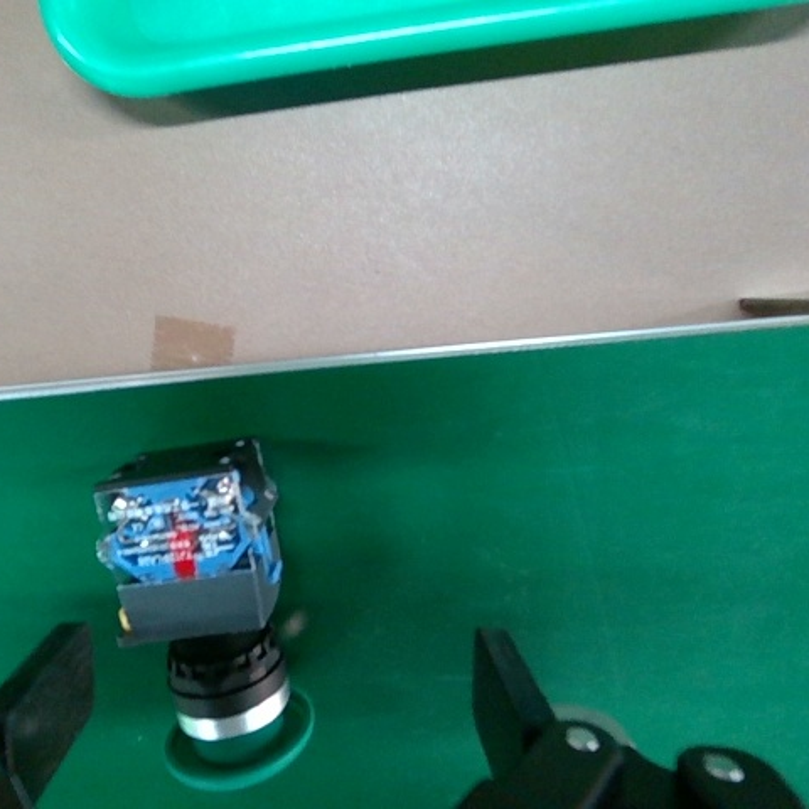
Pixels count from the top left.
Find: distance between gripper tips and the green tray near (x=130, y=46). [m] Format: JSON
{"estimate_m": 0.187}
